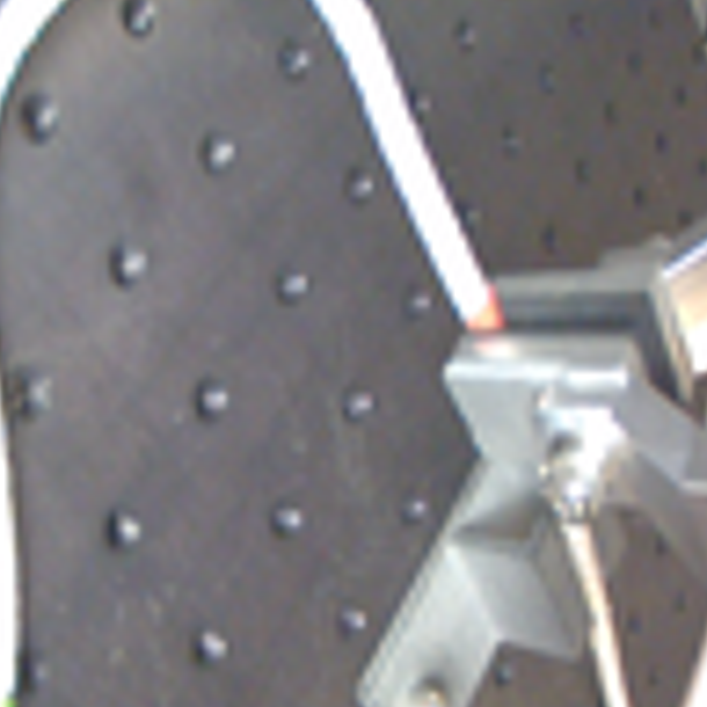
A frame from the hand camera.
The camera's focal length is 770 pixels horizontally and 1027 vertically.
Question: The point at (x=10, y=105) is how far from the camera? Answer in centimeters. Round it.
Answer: 11 cm

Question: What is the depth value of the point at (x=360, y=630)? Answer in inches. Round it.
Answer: 6 in

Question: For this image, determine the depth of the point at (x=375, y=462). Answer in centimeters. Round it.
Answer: 16 cm

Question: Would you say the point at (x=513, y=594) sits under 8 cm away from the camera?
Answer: no

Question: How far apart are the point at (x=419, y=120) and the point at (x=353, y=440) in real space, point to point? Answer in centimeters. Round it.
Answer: 6 cm

